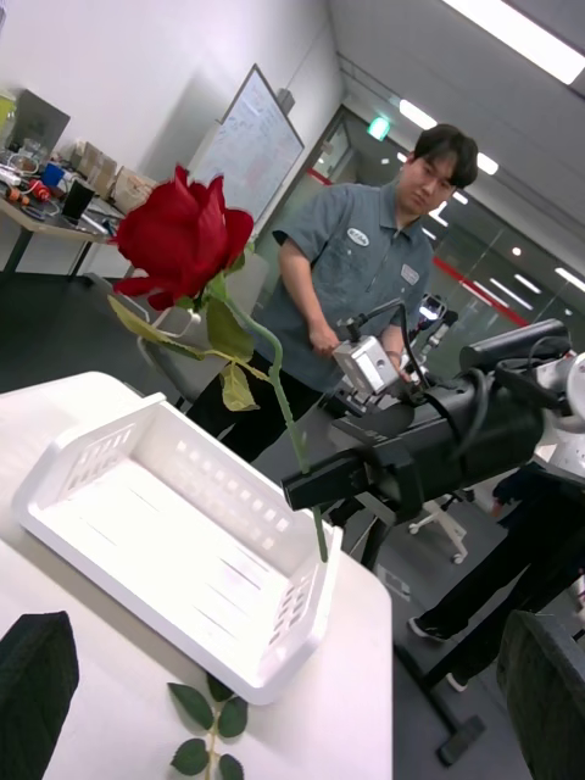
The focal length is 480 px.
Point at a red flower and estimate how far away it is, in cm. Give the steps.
Pixel: (179, 239)
Edges: (122, 293), (223, 197)
Size in pixels = √((223 - 122)² + (293 - 197)²) = 139 px
Actual size ≈ 8.3 cm
Distance from the camera = focal length · actual size / size in pixels = 480 · 8.3 / 139 = 28.7 cm
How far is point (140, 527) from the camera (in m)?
0.648
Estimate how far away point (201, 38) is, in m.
2.924
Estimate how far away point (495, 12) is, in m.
2.536
